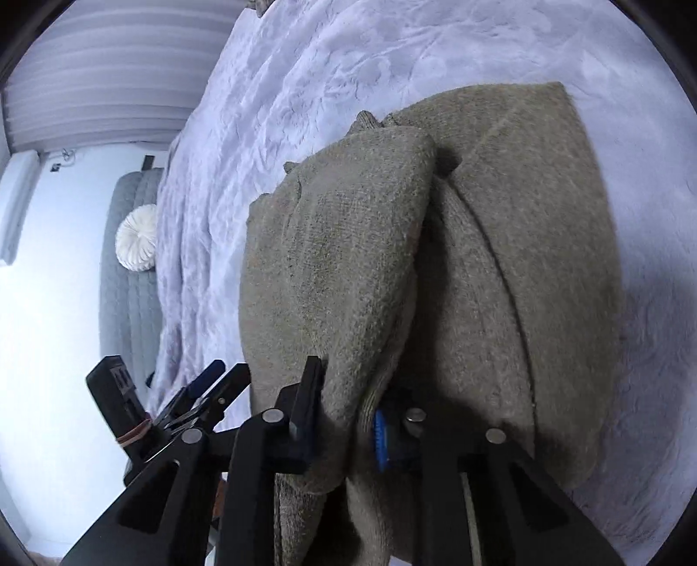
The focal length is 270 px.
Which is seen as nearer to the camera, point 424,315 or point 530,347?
point 530,347

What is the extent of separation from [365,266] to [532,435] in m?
0.09

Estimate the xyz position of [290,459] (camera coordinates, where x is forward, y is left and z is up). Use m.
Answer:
(0.066, 0.015, -0.046)

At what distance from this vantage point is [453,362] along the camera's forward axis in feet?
0.31

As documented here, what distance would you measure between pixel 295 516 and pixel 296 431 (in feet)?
0.21

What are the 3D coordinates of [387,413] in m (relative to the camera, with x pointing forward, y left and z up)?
(0.083, -0.015, -0.039)

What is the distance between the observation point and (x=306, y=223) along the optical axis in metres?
0.12

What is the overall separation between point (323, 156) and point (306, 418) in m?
0.13

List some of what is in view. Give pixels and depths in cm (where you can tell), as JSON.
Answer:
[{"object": "sweater", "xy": [349, 261], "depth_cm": 10.1}, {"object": "bed", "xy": [306, 65]}, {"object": "cushion", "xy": [138, 237], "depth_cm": 107.9}]

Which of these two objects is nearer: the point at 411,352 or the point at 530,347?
the point at 530,347

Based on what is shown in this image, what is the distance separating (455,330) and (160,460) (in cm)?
10.9

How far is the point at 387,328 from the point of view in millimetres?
91

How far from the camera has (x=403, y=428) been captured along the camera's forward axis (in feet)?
0.25

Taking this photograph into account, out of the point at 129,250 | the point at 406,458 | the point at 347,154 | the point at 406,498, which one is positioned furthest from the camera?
the point at 129,250

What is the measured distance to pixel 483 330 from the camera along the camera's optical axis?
0.09 m

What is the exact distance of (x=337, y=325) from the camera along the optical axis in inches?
4.07

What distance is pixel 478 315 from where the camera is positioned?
0.09 metres

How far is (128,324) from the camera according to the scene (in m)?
1.06
